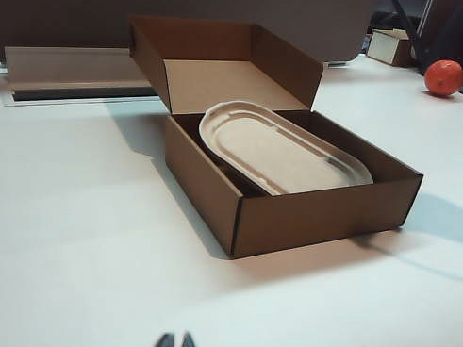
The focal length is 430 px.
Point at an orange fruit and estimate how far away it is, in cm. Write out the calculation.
Location: (444, 75)
Opposite edges: (444, 60), (444, 95)
Size in pixels = 95 - 60 = 35 px
Actual size ≈ 7.4 cm
Distance = focal length · actual size / size in pixels = 430 · 7.4 / 35 = 90.9 cm
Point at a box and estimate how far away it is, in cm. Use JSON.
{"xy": [199, 63], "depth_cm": 64.7}
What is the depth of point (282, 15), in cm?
89.8
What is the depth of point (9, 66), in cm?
68.1
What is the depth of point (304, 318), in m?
0.32
